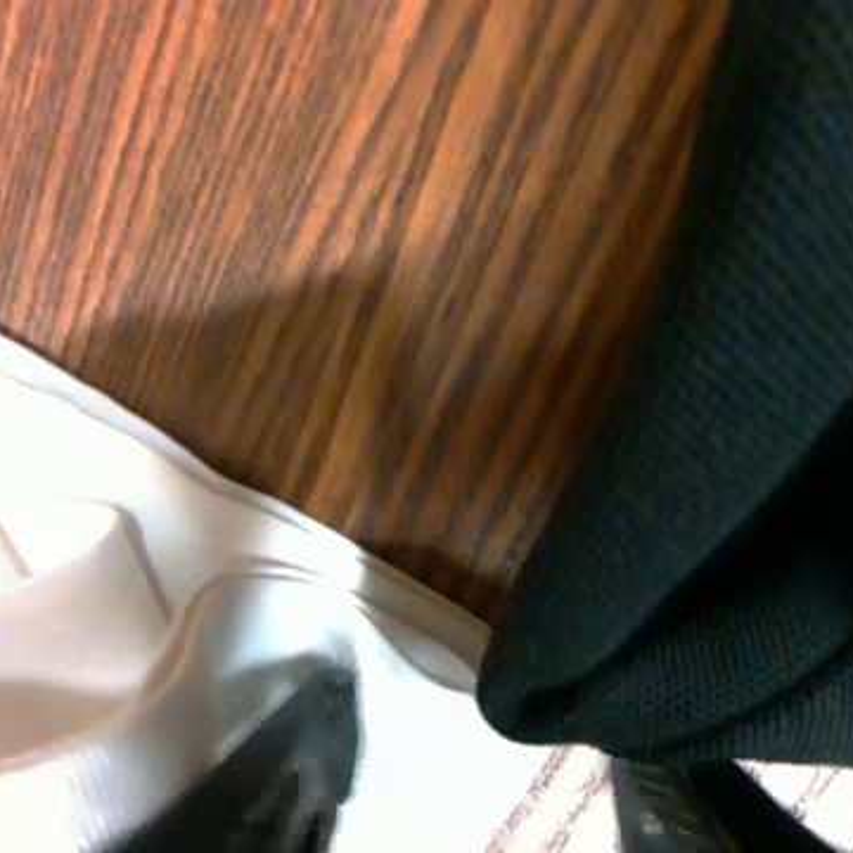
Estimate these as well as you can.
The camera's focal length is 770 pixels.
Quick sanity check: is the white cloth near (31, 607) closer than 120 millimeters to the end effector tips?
yes
